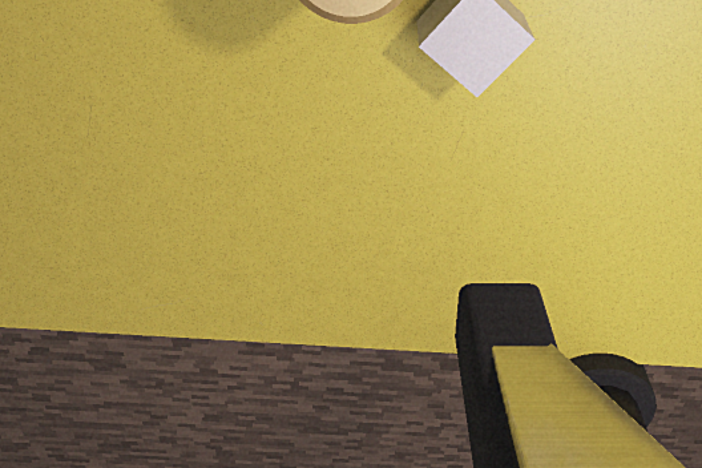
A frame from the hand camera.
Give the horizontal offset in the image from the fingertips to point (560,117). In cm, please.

13.3 to the right

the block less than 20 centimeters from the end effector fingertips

nope

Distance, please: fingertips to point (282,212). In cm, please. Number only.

41.3

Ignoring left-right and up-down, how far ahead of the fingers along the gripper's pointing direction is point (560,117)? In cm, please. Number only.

35.1

